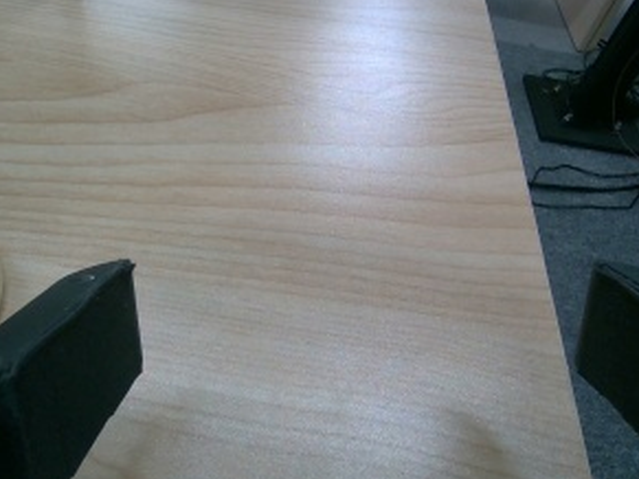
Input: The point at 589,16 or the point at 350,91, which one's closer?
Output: the point at 350,91
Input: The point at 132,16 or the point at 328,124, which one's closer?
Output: the point at 328,124
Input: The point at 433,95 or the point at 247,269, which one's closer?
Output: the point at 247,269
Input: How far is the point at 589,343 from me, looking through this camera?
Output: 8.8 cm
